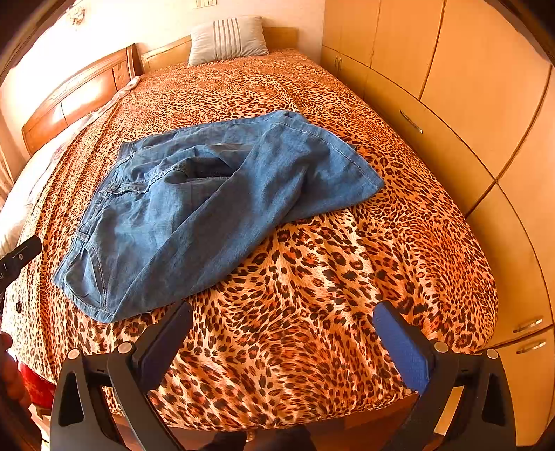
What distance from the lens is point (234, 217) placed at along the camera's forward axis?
0.265 m

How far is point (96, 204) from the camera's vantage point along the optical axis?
0.308m

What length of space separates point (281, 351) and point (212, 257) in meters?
0.129

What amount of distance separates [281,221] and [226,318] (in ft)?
0.449

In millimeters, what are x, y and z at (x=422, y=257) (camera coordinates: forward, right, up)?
(246, 200, -41)

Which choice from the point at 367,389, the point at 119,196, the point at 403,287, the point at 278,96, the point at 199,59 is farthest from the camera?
the point at 199,59

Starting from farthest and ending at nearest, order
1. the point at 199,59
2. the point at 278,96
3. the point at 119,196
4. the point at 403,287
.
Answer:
1. the point at 199,59
2. the point at 278,96
3. the point at 119,196
4. the point at 403,287

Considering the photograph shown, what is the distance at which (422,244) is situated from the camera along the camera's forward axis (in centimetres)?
25.8

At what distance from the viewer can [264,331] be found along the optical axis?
206 millimetres

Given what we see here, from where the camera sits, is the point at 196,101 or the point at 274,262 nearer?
the point at 274,262

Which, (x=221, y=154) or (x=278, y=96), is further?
(x=278, y=96)

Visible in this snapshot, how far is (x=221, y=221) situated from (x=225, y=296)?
9.0 cm

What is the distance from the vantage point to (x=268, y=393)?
0.166m

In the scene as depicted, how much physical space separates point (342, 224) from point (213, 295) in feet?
0.611

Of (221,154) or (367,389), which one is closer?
(367,389)

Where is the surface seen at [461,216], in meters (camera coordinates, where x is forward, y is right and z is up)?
(0.292, 0.340, 0.023)

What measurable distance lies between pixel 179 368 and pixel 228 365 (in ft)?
0.188

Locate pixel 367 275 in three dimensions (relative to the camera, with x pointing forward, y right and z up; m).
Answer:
(0.231, 0.104, -0.057)

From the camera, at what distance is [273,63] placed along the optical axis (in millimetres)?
807

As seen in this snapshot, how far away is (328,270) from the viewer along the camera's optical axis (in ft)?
0.772

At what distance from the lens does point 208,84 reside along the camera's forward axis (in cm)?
63.6

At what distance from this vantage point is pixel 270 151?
0.291 metres

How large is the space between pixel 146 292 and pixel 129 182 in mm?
248
